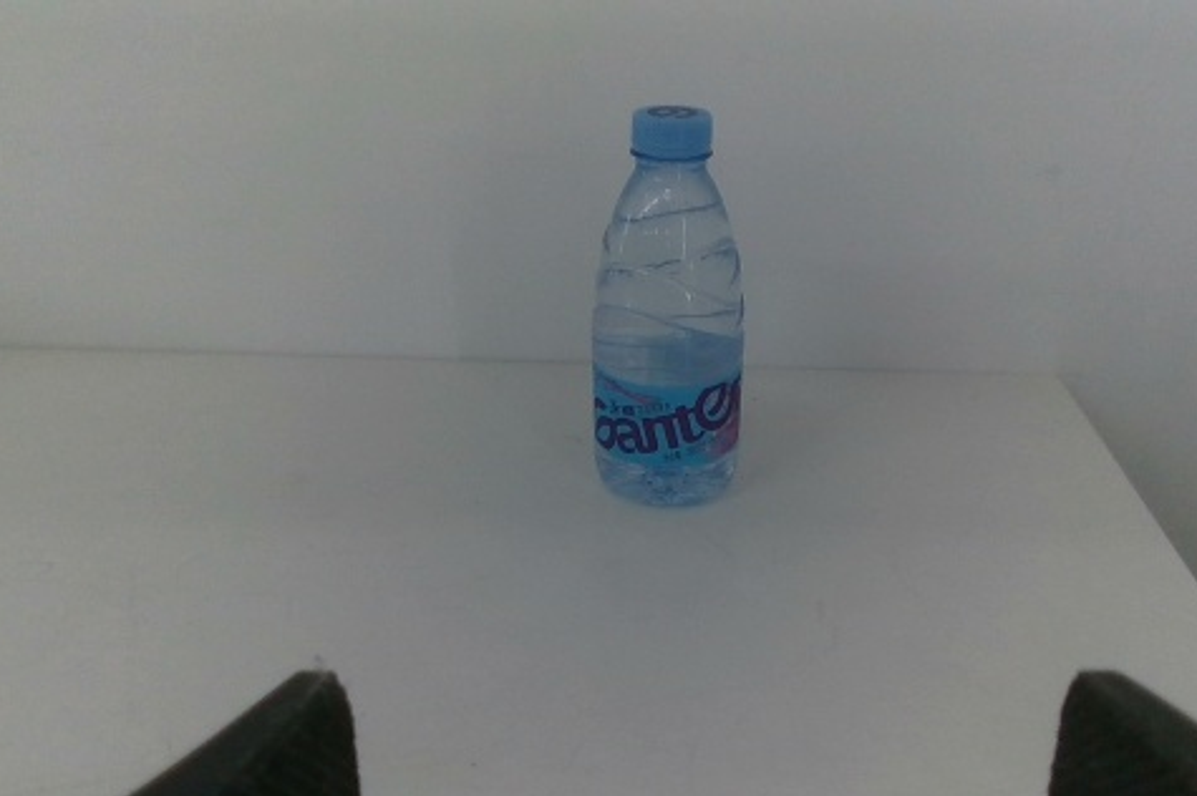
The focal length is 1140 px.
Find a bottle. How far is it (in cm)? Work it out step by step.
Location: (671, 303)
Opposite edges: (667, 107), (667, 505)
Apparent span = 505 - 107 = 398 px
Actual span: about 16.9 cm
Depth = focal length * actual span / apparent span = 1140 * 16.9 / 398 = 48.4 cm
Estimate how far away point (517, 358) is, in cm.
65.1
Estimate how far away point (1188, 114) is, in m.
0.574
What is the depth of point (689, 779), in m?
0.361
